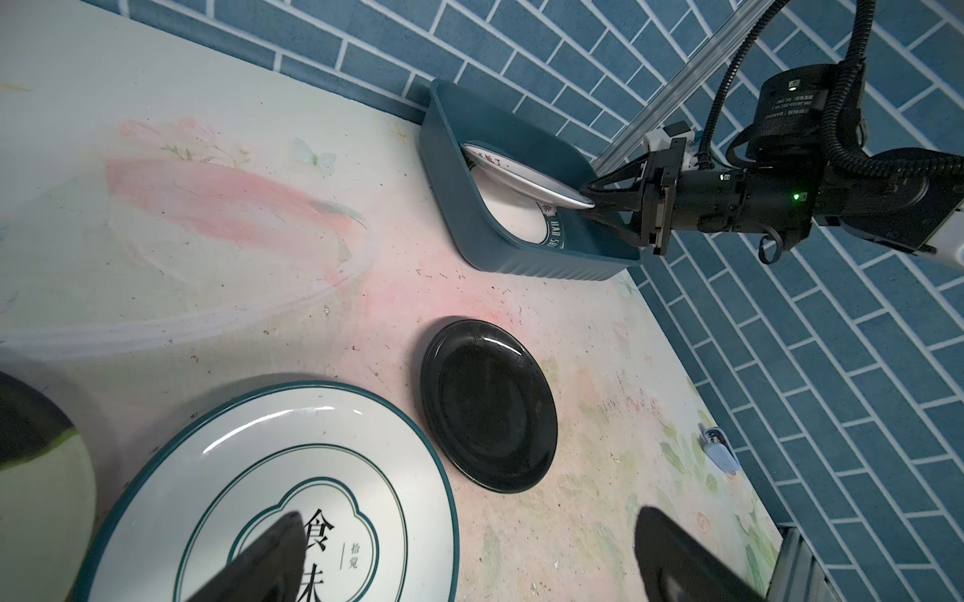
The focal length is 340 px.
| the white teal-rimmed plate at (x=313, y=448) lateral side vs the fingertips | Left. |
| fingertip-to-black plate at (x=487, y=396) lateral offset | Right: 2 cm. |
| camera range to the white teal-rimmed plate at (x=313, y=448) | 22 cm. |
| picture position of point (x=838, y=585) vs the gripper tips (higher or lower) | Lower. |
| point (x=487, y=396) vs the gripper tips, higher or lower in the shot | Higher. |
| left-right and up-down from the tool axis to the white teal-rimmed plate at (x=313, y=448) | Left: 10 cm, then down: 7 cm. |
